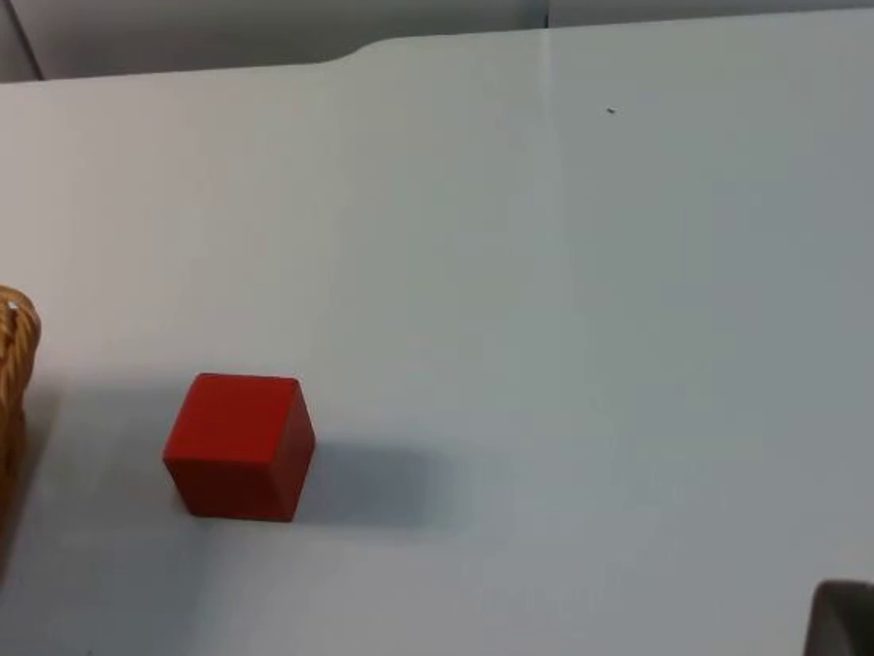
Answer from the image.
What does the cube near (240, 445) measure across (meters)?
0.071 meters

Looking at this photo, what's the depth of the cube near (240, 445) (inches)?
16.9 inches

